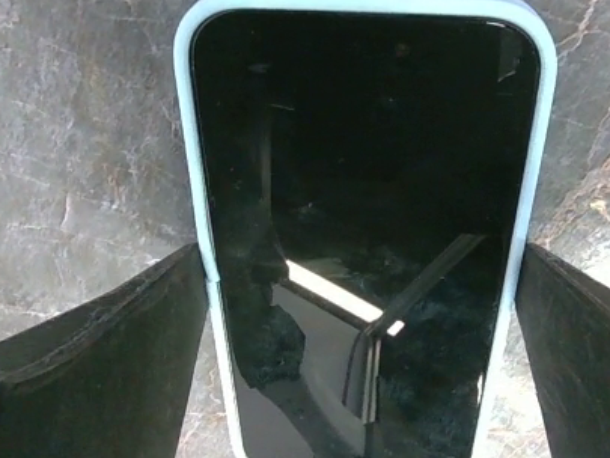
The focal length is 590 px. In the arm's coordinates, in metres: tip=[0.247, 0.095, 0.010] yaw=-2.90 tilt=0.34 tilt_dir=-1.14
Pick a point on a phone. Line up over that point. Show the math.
Phone: pixel (363, 122)
Where the gripper would land: (361, 255)
Error right in the image: about 0.001 m
Error up in the image: about 0.040 m
Image right, in the arm's axes = (cos(yaw), sin(yaw)) = (cos(-2.90), sin(-2.90)) = (-0.971, -0.239)
Image up, in the arm's axes = (-sin(yaw), cos(yaw)) = (0.239, -0.971)
Move = error right * image right + error up * image up = 0.001 * (-0.971, -0.239) + 0.040 * (0.239, -0.971) = (0.009, -0.039) m
Goal = tip + move = (0.247, 0.095) + (0.009, -0.039) = (0.256, 0.056) m
Distance to move = sqrt(0.009^2 + (-0.039)^2) = 0.040 m
Lined up before the move (within 0.02 m)? 0.040 >= 0.02, so no
